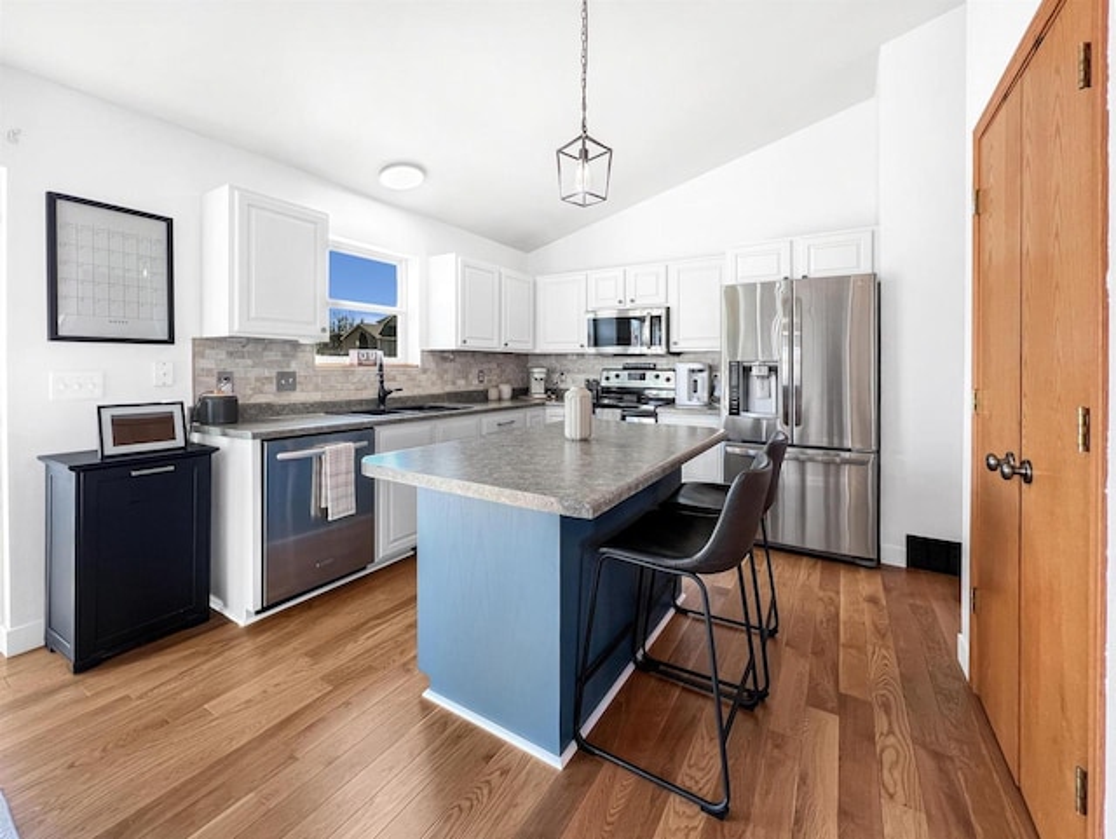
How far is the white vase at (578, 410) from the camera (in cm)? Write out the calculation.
Edges: (578, 385), (578, 441)
Physical size ≈ 23.6 cm
Size in pixels = 441 - 385 = 56 px
Focal length ≈ 530 px
Distance = focal length * physical size / size in pixels = 530 * 23.6 / 56 = 223.4 cm
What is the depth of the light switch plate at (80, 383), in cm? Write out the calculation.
Edges: (48, 385), (104, 385)
Physical size ≈ 25.6 cm
Size in pixels = 104 - 48 = 56 px
Distance = focal length * physical size / size in pixels = 530 * 25.6 / 56 = 242.3 cm
